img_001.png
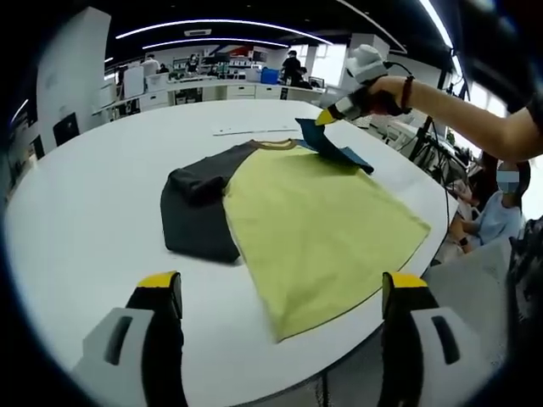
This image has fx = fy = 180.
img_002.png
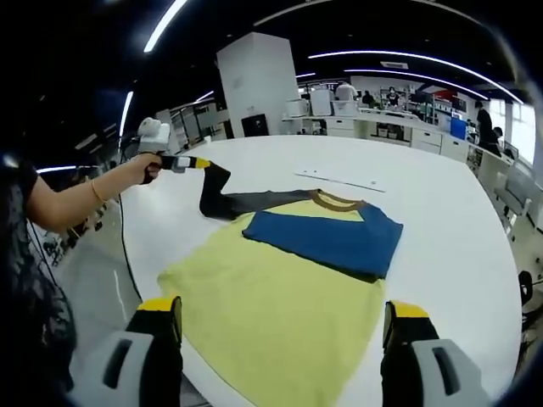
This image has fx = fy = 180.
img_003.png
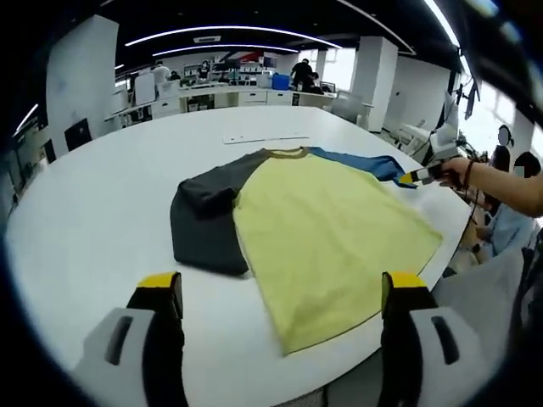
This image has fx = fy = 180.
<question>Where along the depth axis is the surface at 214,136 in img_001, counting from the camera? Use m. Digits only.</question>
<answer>0.484</answer>
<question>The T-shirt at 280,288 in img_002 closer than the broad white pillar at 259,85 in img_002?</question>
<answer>Yes.</answer>
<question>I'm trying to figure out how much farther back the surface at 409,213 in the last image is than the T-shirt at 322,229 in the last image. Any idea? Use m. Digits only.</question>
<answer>0.047</answer>
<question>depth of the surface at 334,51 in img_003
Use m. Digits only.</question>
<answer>4.384</answer>
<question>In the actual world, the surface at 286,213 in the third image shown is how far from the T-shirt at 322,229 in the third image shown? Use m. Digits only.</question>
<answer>0.065</answer>
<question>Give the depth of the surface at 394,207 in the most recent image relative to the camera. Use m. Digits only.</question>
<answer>0.331</answer>
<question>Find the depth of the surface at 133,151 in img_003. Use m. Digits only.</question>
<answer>0.450</answer>
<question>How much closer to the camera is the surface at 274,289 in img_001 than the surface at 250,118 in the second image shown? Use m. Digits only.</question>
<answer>2.324</answer>
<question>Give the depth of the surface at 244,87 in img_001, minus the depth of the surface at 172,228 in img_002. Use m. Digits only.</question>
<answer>1.576</answer>
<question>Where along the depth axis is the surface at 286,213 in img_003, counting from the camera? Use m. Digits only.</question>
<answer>0.291</answer>
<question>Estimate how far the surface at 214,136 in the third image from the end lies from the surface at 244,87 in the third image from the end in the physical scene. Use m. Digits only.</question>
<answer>2.038</answer>
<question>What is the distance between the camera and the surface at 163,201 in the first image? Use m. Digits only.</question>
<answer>0.261</answer>
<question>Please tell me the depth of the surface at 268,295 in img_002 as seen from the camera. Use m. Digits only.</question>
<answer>0.252</answer>
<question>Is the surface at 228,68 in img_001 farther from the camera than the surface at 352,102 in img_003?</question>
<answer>Yes.</answer>
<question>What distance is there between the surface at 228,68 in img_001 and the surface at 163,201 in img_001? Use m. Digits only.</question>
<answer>6.056</answer>
